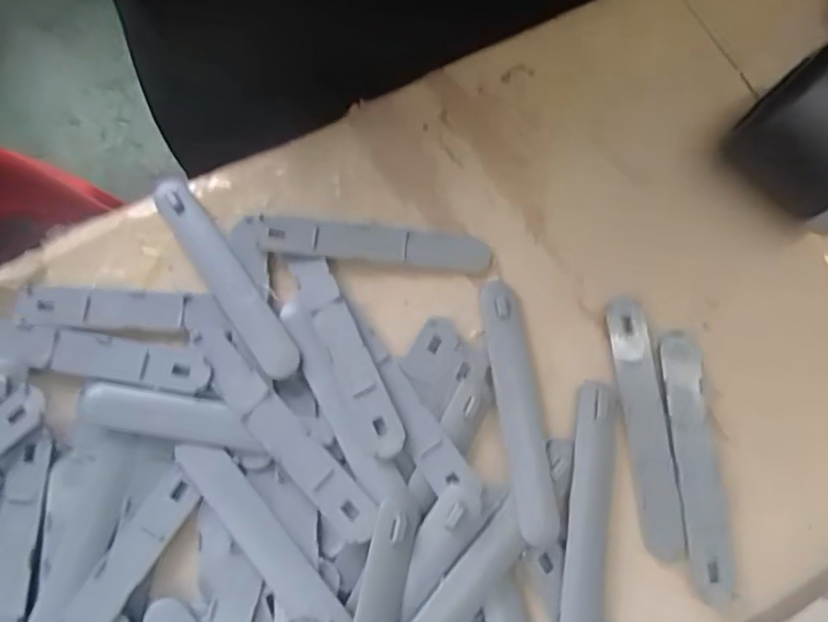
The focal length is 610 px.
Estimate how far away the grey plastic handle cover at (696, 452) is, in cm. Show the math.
Edges: (680, 333), (717, 605)
Actual size ≈ 10.3 cm
Size in pixels = √((717 − 680)² + (605 − 333)²) = 275 px
Distance = focal length × actual size / size in pixels = 610 × 10.3 / 275 = 22.8 cm
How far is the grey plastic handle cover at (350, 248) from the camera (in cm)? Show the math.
Edges: (238, 228), (491, 257)
Actual size ≈ 10.1 cm
Size in pixels = √((491 − 238)² + (257 − 228)²) = 255 px
Distance = focal length × actual size / size in pixels = 610 × 10.1 / 255 = 24.2 cm
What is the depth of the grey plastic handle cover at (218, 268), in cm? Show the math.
Edges: (163, 181), (290, 378)
Actual size ≈ 9.1 cm
Size in pixels = √((290 − 163)² + (378 − 181)²) = 234 px
Distance = focal length × actual size / size in pixels = 610 × 9.1 / 234 = 23.7 cm
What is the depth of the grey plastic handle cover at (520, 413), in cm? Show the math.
Edges: (498, 278), (543, 550)
Actual size ≈ 10.3 cm
Size in pixels = √((543 − 498)² + (550 − 278)²) = 276 px
Distance = focal length × actual size / size in pixels = 610 × 10.3 / 276 = 22.8 cm
